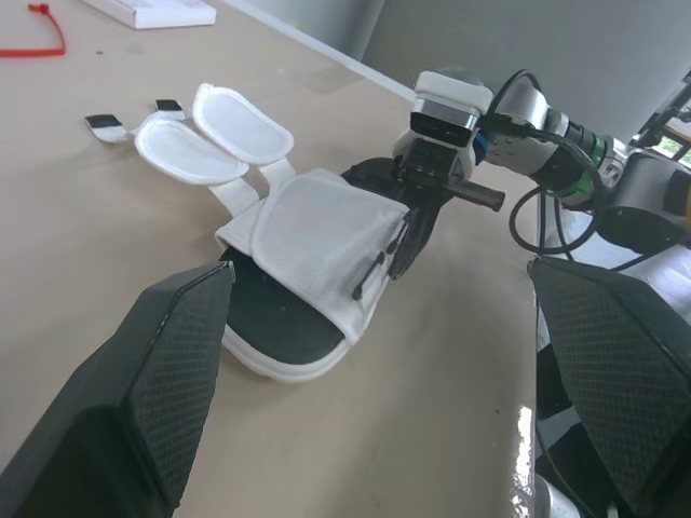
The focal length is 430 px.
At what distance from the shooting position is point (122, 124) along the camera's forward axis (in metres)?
0.35

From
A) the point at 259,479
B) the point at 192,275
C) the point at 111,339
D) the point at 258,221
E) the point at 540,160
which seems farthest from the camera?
the point at 540,160

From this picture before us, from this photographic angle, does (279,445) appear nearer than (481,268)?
Yes

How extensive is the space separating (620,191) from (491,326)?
161 mm

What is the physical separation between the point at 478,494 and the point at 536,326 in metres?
0.19

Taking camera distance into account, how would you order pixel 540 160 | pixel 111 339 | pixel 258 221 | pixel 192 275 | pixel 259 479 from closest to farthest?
pixel 111 339, pixel 192 275, pixel 259 479, pixel 258 221, pixel 540 160

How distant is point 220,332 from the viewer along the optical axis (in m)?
0.09

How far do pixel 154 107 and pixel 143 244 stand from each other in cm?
18.3

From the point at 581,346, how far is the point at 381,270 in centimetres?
18.8

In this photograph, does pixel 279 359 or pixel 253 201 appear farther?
pixel 253 201

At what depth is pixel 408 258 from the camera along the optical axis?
28.2 cm

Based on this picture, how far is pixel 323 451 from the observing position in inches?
8.18

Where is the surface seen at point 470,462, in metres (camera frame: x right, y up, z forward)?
(0.067, -0.111, 0.231)

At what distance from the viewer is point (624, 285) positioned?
0.07m

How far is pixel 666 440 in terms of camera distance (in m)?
0.06

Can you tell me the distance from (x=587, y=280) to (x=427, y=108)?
0.735 feet

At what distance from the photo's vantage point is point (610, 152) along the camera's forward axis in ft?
1.19

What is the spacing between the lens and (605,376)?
72 millimetres

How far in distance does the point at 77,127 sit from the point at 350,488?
1.087 feet

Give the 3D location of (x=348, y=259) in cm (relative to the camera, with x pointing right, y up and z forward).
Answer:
(0.1, 0.0, 26.0)

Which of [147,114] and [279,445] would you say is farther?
[147,114]

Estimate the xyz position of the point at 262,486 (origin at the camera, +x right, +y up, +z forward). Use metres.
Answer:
(-0.037, -0.100, 0.185)

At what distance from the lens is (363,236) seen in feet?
0.90
